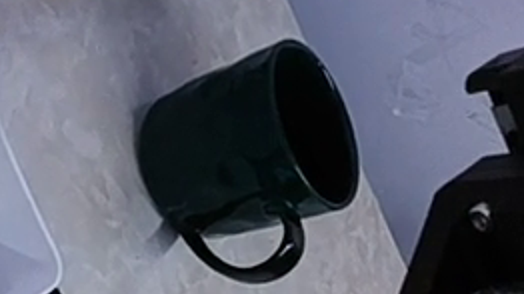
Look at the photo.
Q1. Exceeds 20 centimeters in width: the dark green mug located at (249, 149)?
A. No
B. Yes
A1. A

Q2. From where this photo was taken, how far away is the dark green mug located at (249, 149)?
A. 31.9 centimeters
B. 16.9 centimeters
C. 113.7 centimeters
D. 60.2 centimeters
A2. A

